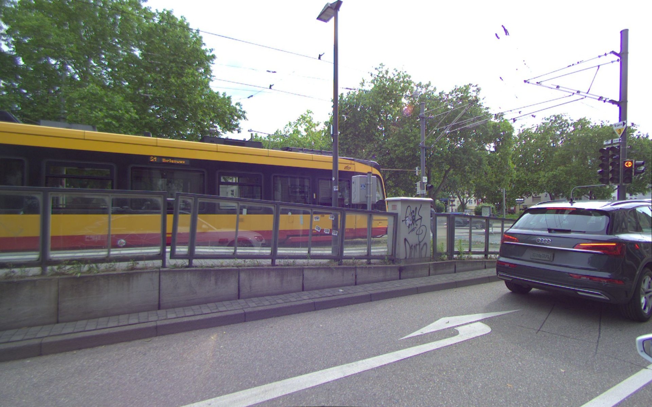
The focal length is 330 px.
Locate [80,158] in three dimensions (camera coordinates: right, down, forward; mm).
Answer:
(-6344, -1157, 8558)

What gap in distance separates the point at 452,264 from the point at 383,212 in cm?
198

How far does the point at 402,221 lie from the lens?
6.48 m

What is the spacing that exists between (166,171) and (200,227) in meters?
2.12

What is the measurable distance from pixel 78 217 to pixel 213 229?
132 inches

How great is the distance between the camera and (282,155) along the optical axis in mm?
11488

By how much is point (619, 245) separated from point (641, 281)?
73 centimetres

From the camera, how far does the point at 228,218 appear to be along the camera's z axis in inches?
415

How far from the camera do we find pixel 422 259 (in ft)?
22.0

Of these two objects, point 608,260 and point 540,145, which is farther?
point 540,145

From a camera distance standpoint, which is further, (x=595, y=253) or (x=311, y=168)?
(x=311, y=168)

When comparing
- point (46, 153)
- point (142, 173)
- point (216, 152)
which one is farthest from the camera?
point (142, 173)

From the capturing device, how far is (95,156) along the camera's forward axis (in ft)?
28.7

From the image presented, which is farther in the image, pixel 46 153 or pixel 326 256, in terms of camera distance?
pixel 46 153

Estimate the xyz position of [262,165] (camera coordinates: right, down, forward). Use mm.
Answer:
(-2173, -1296, 11043)

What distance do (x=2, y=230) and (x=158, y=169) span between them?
4.39 meters

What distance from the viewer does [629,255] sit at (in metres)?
4.27

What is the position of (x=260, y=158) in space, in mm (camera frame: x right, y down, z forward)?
(-2228, -1509, 11042)

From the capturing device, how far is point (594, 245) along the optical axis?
445cm

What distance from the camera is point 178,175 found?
1206 cm

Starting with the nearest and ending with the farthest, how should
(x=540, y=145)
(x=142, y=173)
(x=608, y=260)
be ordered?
(x=608, y=260) < (x=142, y=173) < (x=540, y=145)

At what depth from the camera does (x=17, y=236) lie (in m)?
7.92

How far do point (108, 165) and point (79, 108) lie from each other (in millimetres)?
16628
